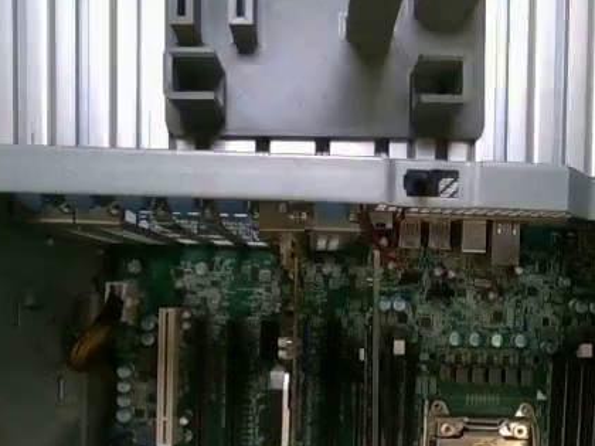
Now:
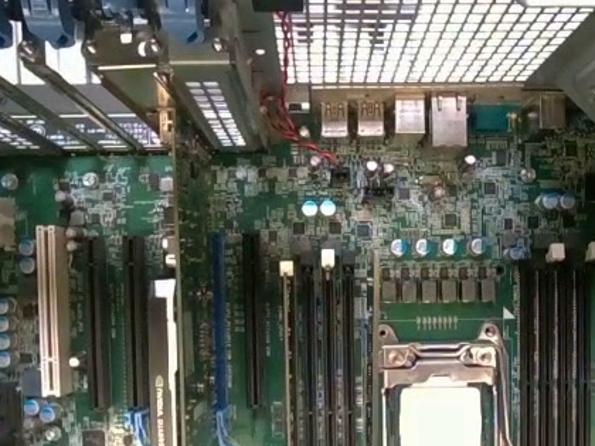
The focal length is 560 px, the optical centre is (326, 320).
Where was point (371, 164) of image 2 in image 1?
[437, 270]
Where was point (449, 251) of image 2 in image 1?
[496, 344]
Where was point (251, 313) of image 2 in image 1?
[329, 386]
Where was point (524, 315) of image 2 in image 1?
[555, 397]
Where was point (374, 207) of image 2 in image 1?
[436, 303]
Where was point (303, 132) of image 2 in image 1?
[383, 241]
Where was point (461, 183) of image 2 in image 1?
[508, 286]
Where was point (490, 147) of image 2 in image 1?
[534, 258]
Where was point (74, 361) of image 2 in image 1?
[183, 420]
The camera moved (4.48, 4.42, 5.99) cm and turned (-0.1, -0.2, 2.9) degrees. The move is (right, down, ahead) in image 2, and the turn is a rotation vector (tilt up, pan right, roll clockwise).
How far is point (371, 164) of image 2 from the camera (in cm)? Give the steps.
Same point in image 1: (437, 270)
Lens distortion: small
With the camera's turn undone = (437, 270) rotated by (0.1, 0.2, -2.9) degrees = (436, 263)
Parallax in y = 263 - 164 = 99 px
Pixels from centre = 263 - 320 = -57 px
Depth = (focal length * move down - pixels from centre * move ahead) / parallax = (560 * 4.42 - (-57) * 5.99) / 99 = (2475.2 - (-341.43)) / 99 = 2816.63 / 99 = 28.5 cm
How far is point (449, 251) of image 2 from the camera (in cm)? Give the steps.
Same point in image 1: (496, 344)
Lens distortion: small
With the camera's turn undone = (496, 344) rotated by (0.1, 0.2, -2.9) degrees = (499, 334)
Parallax in y = 334 - 251 = 83 px
Pixels from centre = 334 - 320 = 14 px
Depth = (focal length * move down - pixels from centre * move ahead) / parallax = (560 * 4.42 - 14 * 5.99) / 83 = (2475.2 - 83.86) / 83 = 2391.34 / 83 = 28.8 cm
